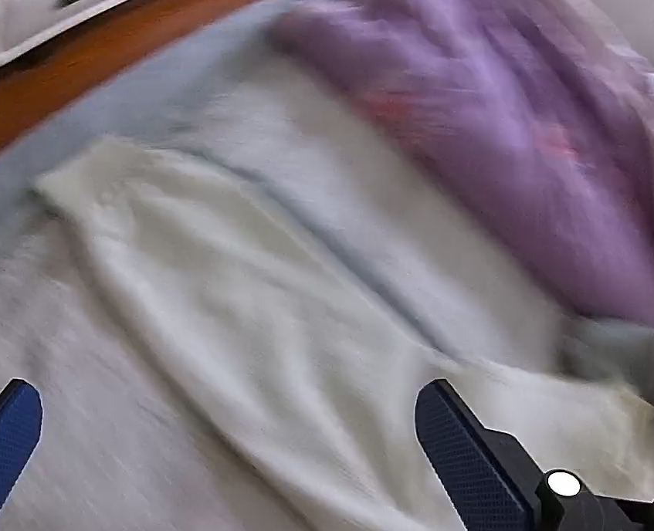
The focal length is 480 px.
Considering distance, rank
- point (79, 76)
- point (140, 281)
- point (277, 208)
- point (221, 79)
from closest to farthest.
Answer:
point (140, 281), point (277, 208), point (221, 79), point (79, 76)

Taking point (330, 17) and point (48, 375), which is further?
point (330, 17)

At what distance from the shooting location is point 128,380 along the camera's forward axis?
0.322 meters

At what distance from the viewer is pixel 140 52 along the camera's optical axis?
1.208 m

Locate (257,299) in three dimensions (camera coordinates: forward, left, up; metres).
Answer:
(0.398, 0.058, -0.028)

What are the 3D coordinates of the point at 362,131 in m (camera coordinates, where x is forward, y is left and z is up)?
(0.576, -0.048, 0.165)

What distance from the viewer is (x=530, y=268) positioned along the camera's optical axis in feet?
1.995

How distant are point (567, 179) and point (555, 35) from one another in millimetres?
379

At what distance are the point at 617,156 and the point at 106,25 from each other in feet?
4.574

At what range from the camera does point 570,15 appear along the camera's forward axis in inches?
32.72

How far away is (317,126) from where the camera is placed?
0.543m

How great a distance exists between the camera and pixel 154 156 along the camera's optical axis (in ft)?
1.336

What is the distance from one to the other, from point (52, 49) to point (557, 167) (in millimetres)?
1281

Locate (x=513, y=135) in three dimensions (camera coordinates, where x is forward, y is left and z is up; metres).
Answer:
(0.597, -0.262, 0.171)

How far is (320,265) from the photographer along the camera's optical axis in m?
0.441

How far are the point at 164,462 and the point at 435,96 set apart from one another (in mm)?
516

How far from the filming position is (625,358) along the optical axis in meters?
0.560

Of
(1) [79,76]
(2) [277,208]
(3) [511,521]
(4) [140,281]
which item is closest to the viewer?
(3) [511,521]

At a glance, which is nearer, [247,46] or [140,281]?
[140,281]

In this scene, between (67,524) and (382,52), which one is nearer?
(67,524)

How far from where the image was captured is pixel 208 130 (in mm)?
464

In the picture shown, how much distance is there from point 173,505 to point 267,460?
8.0cm

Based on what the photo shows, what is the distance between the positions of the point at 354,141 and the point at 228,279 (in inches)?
10.24
